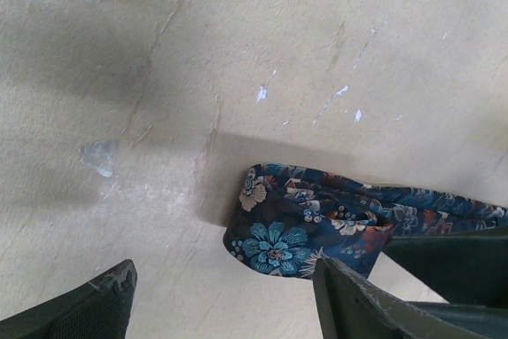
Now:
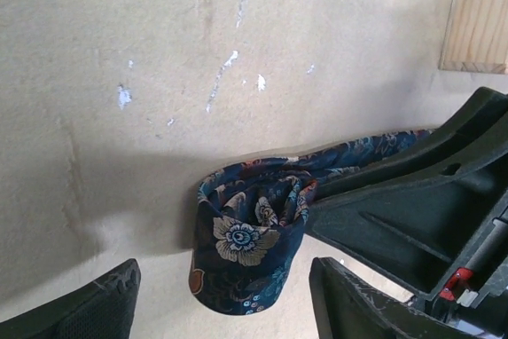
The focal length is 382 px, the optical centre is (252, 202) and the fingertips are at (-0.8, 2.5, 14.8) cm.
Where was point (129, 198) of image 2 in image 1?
[239, 167]
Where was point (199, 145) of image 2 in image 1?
[299, 148]
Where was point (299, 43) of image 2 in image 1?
[395, 94]
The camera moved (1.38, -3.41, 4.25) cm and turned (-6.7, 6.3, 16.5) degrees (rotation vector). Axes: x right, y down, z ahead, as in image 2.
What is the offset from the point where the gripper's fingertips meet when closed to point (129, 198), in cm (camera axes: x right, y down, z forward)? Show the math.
Same point in image 1: (239, 167)
Lens distortion: small
Corrected for the turn = (239, 167) rotated by (6.7, -6.3, -16.5) degrees = (180, 133)
Parallax in y = 133 - 198 = -65 px
Pixels from centre = 133 - 202 = -69 px
Depth = (focal length * move down - pixels from centre * move ahead) / parallax = (382 * (-3.41) - (-69) * 4.25) / (-65) = (-1302.62 - (-293.25)) / (-65) = -1009.37 / (-65) = 15.5 cm
Right of the camera = (x - centre x) * depth / focal length = (129 - 252) * 15.5 / 382 = -5.0 cm
Down from the camera = (y - centre y) * depth / focal length = (198 - 202) * 15.5 / 382 = -0.2 cm
Offset = (right, down, depth) - fingertips = (-5.0, -0.2, 15.5) - (-0.8, 2.5, 14.8) = (-4.2, -2.7, 0.7) cm
Is that point where the fingertips would close? no
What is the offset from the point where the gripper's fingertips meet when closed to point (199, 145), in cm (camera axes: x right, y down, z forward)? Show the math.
Same point in image 1: (299, 148)
Lens distortion: small
Corrected for the turn = (299, 148) rotated by (6.7, -6.3, -16.5) degrees = (234, 97)
Parallax in y = 97 - 145 = -48 px
Pixels from centre = 97 - 202 = -105 px
Depth = (focal length * move down - pixels from centre * move ahead) / parallax = (382 * (-3.41) - (-105) * 4.25) / (-48) = (-1302.62 - (-446.25)) / (-48) = -856.37 / (-48) = 17.8 cm
Right of the camera = (x - centre x) * depth / focal length = (199 - 252) * 17.8 / 382 = -2.5 cm
Down from the camera = (y - centre y) * depth / focal length = (145 - 202) * 17.8 / 382 = -2.7 cm
Offset = (right, down, depth) - fingertips = (-2.5, -2.7, 17.8) - (-0.8, 2.5, 14.8) = (-1.7, -5.2, 3.0) cm
Is that point where the fingertips would close? no
